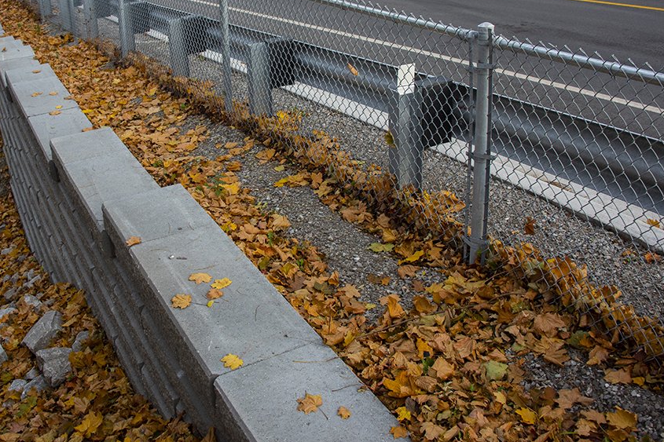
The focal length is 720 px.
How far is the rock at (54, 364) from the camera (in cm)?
496.9
